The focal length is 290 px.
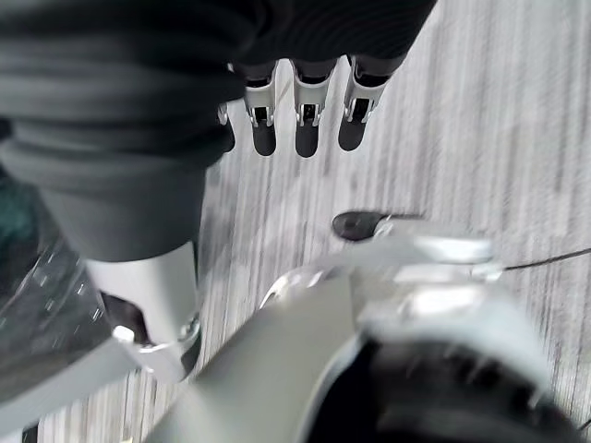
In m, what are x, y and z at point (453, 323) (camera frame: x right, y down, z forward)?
(0.085, 0.043, 0.144)

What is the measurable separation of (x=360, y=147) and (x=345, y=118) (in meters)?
0.458

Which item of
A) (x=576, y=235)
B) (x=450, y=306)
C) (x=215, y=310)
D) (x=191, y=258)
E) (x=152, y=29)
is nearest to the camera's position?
(x=152, y=29)

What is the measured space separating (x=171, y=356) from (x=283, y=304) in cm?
6.8

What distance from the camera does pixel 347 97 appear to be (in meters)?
0.148

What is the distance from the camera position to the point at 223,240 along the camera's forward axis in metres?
0.682

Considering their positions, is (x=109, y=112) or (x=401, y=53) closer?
(x=109, y=112)

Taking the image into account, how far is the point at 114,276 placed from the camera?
6.5cm

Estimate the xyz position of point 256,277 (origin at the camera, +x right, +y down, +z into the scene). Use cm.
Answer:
(-5.6, 9.4, 65.2)

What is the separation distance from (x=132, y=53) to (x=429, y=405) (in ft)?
0.474

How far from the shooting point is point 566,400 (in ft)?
1.574

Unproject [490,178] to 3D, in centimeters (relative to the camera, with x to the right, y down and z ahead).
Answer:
(37.1, -10.1, 51.8)

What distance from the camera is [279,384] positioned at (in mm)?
102

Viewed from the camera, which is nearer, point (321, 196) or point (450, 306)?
point (450, 306)

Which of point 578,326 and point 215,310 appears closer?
point 578,326

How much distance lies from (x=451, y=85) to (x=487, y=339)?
1.817 feet

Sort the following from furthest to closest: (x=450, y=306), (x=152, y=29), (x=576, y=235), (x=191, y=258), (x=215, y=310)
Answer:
(x=215, y=310) > (x=576, y=235) > (x=450, y=306) > (x=191, y=258) > (x=152, y=29)

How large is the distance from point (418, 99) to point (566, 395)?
0.578 metres

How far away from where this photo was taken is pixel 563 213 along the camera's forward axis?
19.12 inches

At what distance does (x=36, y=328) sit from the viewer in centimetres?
45.8

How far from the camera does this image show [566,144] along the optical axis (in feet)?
1.591

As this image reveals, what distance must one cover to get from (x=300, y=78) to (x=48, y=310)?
547mm

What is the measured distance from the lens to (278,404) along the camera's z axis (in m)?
0.096
